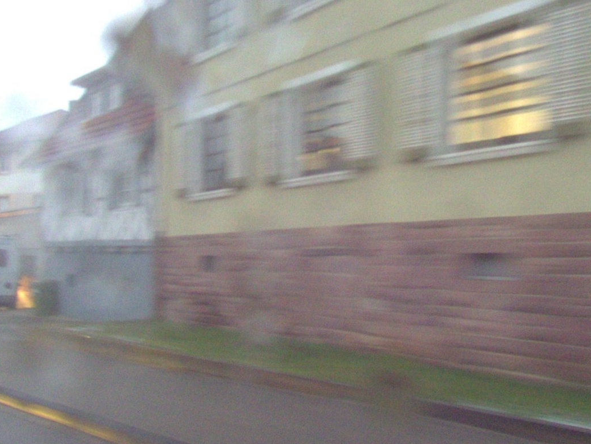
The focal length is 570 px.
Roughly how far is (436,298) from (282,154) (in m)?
3.78

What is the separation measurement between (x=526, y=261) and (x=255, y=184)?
17.1 feet

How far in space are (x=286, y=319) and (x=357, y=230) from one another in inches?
82.8

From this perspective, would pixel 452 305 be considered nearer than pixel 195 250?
Yes

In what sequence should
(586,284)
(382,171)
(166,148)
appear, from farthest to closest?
(166,148) > (382,171) > (586,284)

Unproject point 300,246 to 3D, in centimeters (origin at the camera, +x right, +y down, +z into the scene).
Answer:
(8, 40, 935)

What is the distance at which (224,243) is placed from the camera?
1095 centimetres

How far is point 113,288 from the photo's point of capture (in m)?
14.7

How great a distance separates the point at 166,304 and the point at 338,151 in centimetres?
521

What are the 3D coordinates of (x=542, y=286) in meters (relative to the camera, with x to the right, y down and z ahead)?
(2.79, 0.71, 6.40)

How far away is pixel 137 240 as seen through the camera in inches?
538

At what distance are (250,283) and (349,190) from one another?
2.81 metres

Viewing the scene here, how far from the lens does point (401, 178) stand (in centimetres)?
798

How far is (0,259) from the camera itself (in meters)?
20.7

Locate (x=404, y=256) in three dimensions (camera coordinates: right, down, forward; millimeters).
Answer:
(1499, 468, 7842)

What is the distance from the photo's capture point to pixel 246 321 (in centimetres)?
867

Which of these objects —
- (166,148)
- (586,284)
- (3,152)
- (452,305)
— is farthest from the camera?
(3,152)

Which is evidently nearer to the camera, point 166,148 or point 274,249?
point 274,249

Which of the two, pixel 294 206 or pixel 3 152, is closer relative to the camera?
pixel 294 206

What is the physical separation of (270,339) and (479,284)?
3.56 metres

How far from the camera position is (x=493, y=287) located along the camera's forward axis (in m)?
6.82

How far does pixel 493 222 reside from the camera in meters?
6.87

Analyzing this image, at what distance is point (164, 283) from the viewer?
12554mm
